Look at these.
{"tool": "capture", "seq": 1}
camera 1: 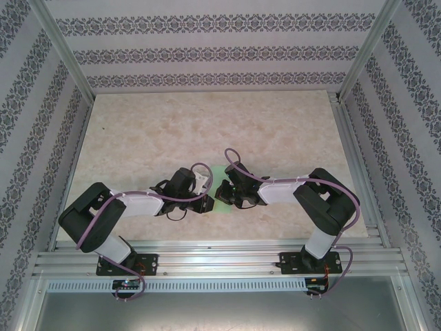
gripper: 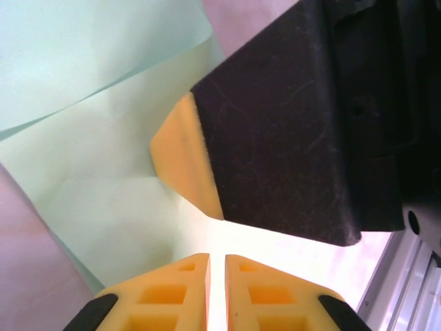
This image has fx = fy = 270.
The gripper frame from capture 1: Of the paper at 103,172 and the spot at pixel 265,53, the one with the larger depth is the paper at 103,172.
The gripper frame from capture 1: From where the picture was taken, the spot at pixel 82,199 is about 8.9 centimeters away.
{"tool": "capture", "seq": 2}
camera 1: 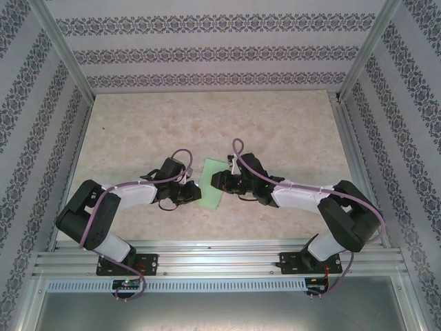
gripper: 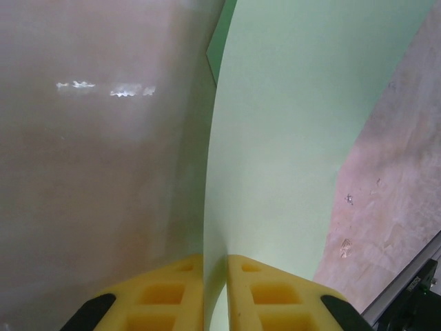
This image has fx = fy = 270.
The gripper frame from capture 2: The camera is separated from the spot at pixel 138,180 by 8.1 centimeters.
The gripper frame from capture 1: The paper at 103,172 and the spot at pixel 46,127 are 2.2 centimeters apart.
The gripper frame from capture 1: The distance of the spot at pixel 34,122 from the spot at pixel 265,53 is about 7.2 centimeters.
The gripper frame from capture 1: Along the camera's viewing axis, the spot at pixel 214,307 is 11.6 centimeters out.
